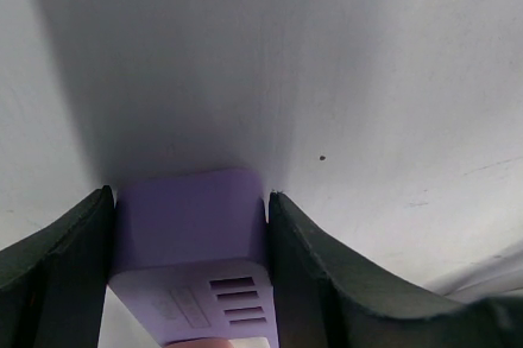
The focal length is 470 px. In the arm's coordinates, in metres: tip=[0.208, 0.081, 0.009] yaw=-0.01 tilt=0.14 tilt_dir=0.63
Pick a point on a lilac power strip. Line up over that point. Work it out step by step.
Lilac power strip: at (188, 273)
Spot straight below the gripper: (193, 200)
Gap right in the image ~ -0.003 m
Gap up in the image ~ 0.000 m
Image right, in the arm's axes = (cos(yaw), sin(yaw)) = (cos(-0.01), sin(-0.01)) = (1.000, -0.010)
Image up, in the arm's axes = (-sin(yaw), cos(yaw)) = (0.010, 1.000)
Move = gap right * image right + gap up * image up = -0.003 * (1.000, -0.010) + 0.000 * (0.010, 1.000) = (-0.003, 0.000) m
New position = tip + move = (0.208, 0.081) + (-0.003, 0.000) = (0.205, 0.081) m
Distance to move = sqrt((-0.003)**2 + 0.000**2) = 0.003 m
Lined up already (within 0.02 m)? 0.003 < 0.02, so yes
